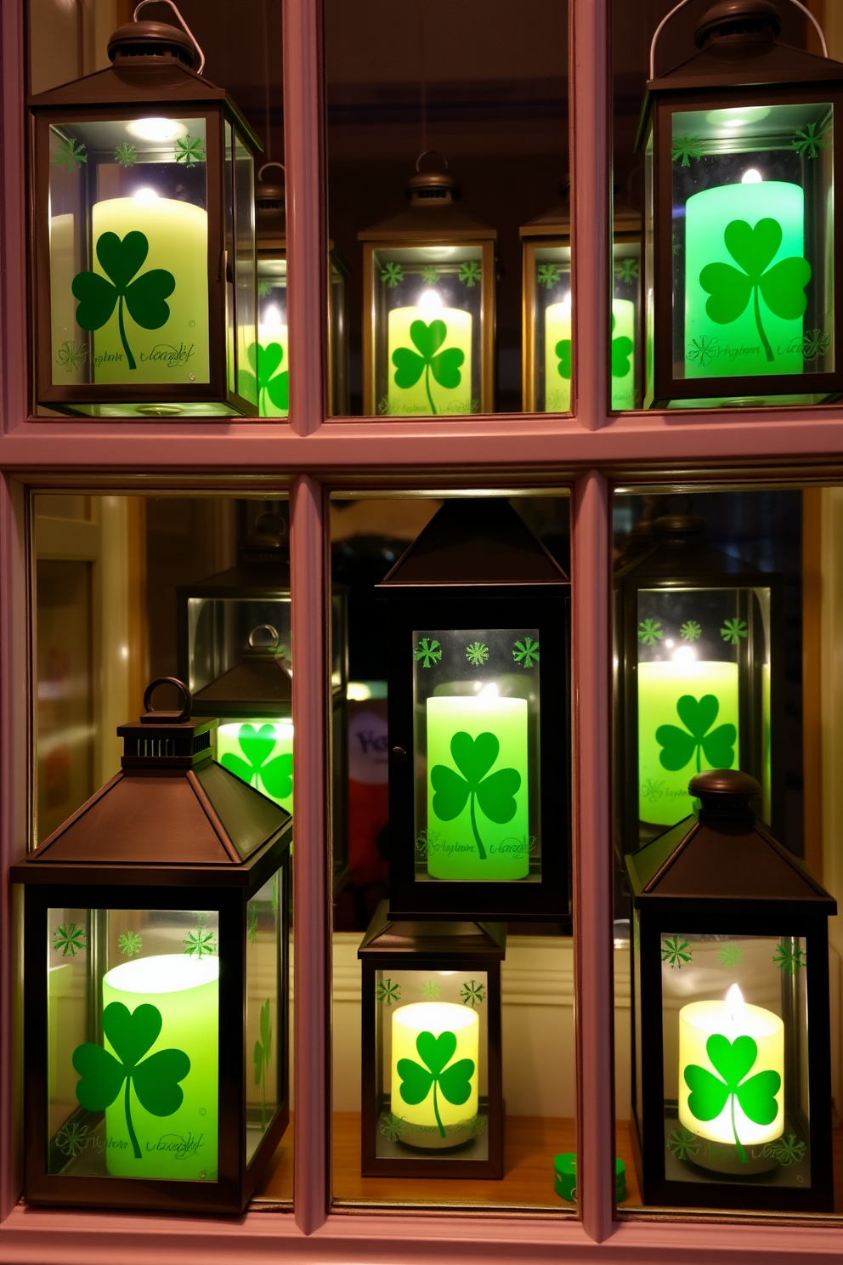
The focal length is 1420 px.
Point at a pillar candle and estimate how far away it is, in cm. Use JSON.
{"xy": [199, 1086], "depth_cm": 89.2}
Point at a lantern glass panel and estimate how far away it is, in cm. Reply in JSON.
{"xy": [752, 241], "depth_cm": 88.7}
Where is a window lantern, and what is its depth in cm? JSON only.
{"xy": [155, 982], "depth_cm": 90.8}
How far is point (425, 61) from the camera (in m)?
1.077
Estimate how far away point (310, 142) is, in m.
0.900
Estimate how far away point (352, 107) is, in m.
1.069
